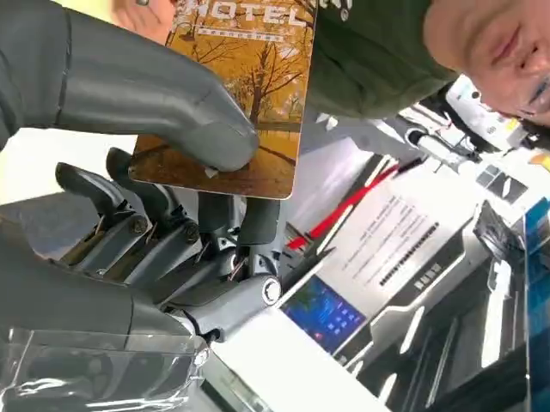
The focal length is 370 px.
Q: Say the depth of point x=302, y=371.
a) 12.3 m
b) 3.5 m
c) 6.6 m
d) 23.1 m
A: b) 3.5 m
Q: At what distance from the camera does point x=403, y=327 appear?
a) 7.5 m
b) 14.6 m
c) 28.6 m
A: a) 7.5 m
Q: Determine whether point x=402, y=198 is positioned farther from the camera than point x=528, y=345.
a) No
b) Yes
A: b) Yes
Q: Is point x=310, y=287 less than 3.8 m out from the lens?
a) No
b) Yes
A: a) No
